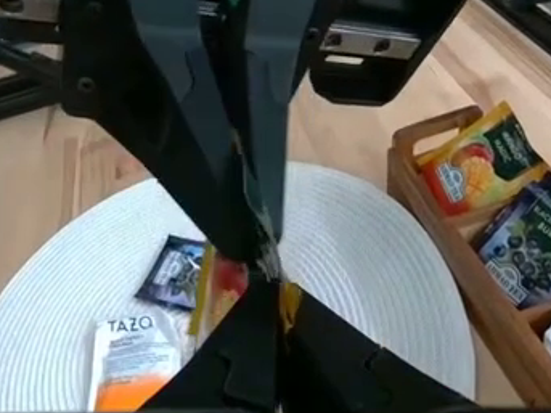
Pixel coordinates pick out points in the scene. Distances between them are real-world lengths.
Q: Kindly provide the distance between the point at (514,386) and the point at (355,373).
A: Around 29.5 cm
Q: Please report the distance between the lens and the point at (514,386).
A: Around 31.6 cm
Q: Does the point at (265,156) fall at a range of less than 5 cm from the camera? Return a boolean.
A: False
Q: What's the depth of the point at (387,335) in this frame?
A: Around 34.9 cm
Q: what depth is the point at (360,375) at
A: Around 6.6 cm
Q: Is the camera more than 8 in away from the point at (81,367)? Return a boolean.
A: True
